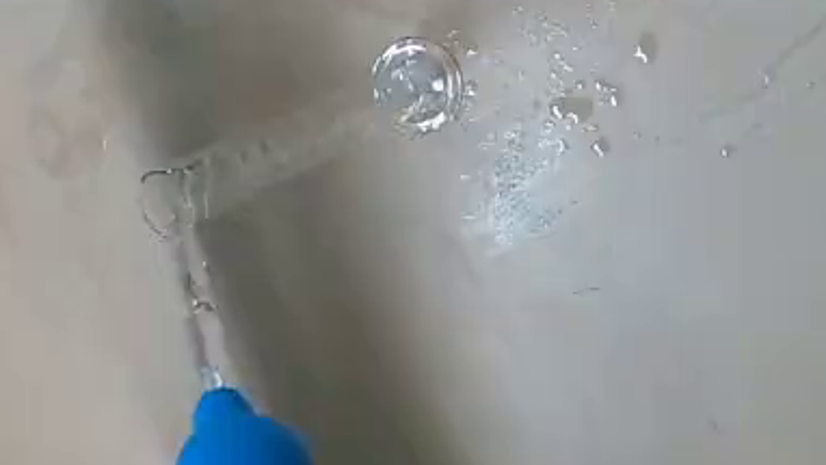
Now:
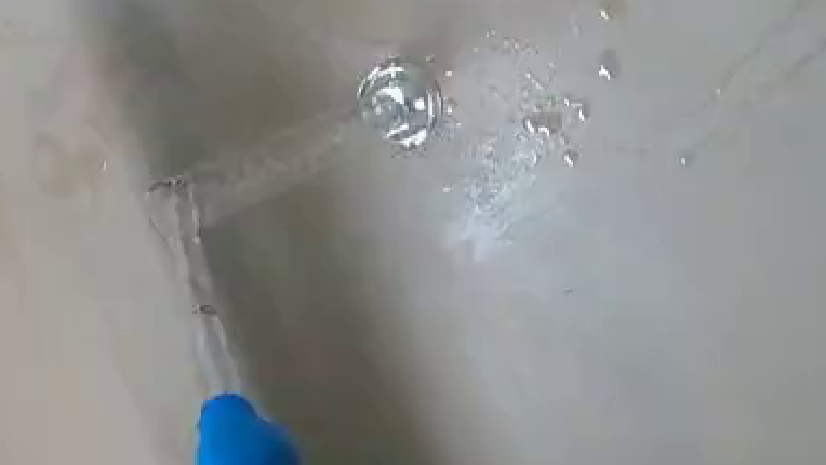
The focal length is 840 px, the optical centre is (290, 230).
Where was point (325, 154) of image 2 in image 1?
[335, 137]
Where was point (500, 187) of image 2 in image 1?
[523, 176]
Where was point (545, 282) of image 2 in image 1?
[568, 279]
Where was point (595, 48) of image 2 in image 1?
[632, 28]
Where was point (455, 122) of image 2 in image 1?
[476, 105]
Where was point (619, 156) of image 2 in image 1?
[654, 147]
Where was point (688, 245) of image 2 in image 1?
[726, 244]
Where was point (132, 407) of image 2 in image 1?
[131, 394]
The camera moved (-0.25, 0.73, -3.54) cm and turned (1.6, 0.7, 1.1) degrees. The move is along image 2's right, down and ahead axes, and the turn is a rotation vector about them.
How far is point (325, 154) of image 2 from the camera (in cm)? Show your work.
Same point in image 1: (335, 137)
Lens distortion: small
With the camera's turn undone = (335, 137) rotated by (-1.6, -0.7, -1.1) degrees = (323, 160)
Shift in y = 160 - 154 = 6 px, too small to triangulate
Depth: about 61.1 cm
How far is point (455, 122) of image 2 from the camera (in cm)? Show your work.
Same point in image 1: (476, 105)
Lens distortion: small
With the camera's turn undone = (476, 105) rotated by (-1.6, -0.7, -1.1) degrees = (462, 126)
Shift in x = 462 - 455 = 7 px, too small to triangulate
Depth: about 54.8 cm
